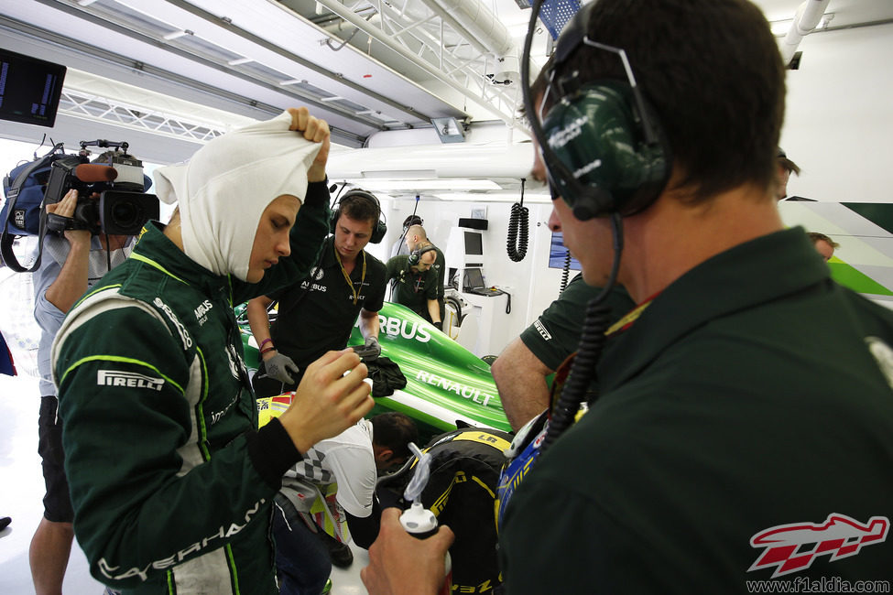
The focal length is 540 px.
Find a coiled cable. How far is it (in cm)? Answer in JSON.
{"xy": [586, 351], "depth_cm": 52.2}
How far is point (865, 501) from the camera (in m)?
0.37
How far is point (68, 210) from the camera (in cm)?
123.3
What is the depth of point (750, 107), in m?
0.44
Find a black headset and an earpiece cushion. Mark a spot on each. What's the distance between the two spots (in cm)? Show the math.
Black headset: pixel (365, 196), depth ≈ 182.8 cm
Earpiece cushion: pixel (605, 151), depth ≈ 46.5 cm
Difference in the image plane ≈ 46.8 cm
Depth difference = 182.8 - 46.5 = 136.3 cm
Total distance = √(difference in the image plane² + depth difference²) = √(46.8² + 136.3²) = 144.1 cm
